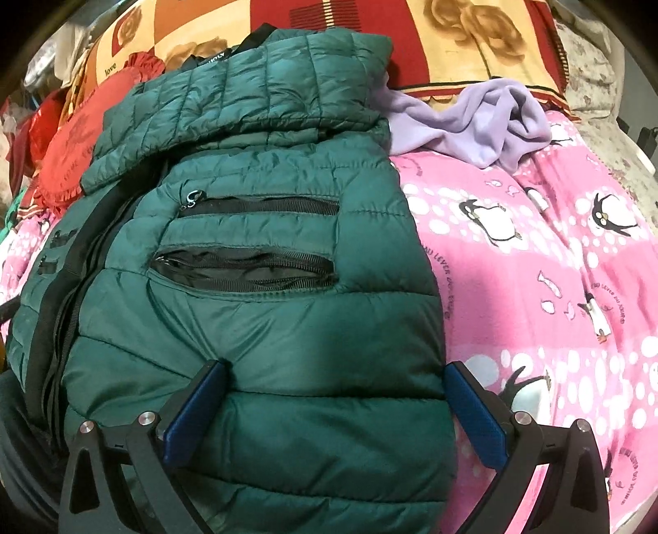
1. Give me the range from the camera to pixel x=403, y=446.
0.071 m
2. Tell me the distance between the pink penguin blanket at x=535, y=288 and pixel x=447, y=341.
0.078 m
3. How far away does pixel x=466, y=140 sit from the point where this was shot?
0.256 m
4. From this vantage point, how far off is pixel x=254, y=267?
0.110 m
